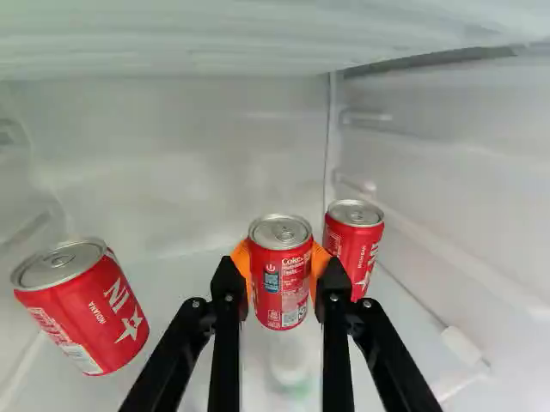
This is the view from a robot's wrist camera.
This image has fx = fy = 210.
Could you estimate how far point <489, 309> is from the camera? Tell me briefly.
Measured from the camera, point <489, 309> is 0.164 m away.

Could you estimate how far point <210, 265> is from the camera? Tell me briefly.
Measured from the camera, point <210, 265> is 0.301 m away.

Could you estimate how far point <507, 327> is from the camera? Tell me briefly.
Measured from the camera, point <507, 327> is 0.153 m away.

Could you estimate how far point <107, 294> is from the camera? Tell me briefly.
Measured from the camera, point <107, 294> is 0.145 m away.

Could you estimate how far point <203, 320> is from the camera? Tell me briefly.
Measured from the camera, point <203, 320> is 0.115 m away.

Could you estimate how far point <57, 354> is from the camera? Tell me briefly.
Measured from the camera, point <57, 354> is 0.182 m away.

